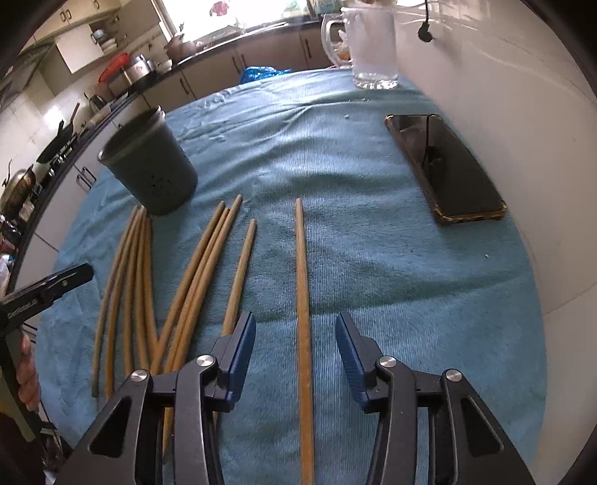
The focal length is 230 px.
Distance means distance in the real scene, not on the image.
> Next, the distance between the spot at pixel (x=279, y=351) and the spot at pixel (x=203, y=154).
About 10 inches apart.
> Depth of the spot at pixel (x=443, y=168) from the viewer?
It's about 7 inches away.
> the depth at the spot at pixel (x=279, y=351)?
Estimated at 5 inches.
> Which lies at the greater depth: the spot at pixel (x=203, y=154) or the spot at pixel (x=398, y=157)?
I think the spot at pixel (x=203, y=154).
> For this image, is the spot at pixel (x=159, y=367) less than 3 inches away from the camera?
No.
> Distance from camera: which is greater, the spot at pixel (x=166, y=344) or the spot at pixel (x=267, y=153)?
The spot at pixel (x=267, y=153) is further.
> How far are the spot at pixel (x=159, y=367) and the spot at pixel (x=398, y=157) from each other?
About 11 inches apart.
